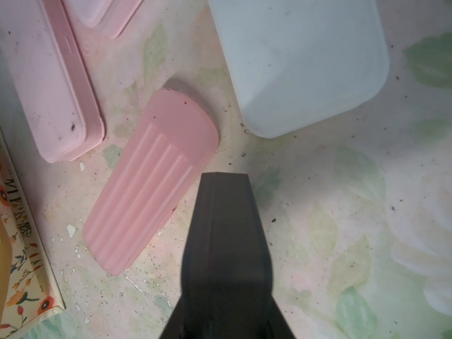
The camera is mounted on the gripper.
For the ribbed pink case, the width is 7.9cm.
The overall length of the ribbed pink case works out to 22.4cm.
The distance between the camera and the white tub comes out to 11.8cm.
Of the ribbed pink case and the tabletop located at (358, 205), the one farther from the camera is the ribbed pink case.
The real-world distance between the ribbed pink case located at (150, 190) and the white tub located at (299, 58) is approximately 16.3cm.
